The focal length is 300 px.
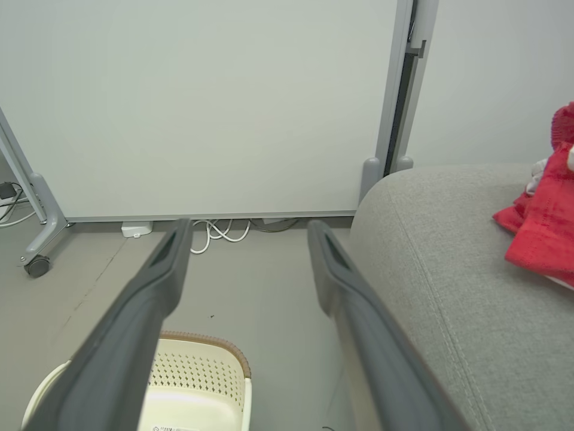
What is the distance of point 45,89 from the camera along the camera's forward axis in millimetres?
631

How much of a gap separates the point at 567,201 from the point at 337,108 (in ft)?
1.630

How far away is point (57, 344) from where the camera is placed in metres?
0.589

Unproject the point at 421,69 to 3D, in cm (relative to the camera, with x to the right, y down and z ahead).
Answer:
(28.4, -31.0, 64.4)

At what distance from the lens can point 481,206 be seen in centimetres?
37.4

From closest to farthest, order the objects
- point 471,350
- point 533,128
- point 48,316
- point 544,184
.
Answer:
1. point 471,350
2. point 544,184
3. point 48,316
4. point 533,128

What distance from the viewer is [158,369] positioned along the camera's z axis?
49.5 cm

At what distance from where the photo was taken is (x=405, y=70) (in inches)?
25.80

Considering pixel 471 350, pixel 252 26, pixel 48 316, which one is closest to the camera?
pixel 471 350

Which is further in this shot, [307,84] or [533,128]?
[533,128]

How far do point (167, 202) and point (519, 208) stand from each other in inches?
30.80

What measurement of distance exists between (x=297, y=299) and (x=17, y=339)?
0.667 meters

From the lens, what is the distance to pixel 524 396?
0.210 m

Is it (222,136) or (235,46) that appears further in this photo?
(222,136)

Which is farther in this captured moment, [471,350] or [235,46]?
[235,46]

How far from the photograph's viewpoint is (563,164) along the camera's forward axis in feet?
0.948

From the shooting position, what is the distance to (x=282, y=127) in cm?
71.2

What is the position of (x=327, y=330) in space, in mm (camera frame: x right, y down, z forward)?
(85, 246, 638)

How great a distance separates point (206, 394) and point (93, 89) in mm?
711

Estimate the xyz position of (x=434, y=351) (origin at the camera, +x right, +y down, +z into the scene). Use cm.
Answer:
(12.7, 11.7, 26.5)

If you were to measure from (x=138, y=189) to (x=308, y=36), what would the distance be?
0.592m

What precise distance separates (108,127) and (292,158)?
48.0 centimetres

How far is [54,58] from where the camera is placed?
59.4 centimetres
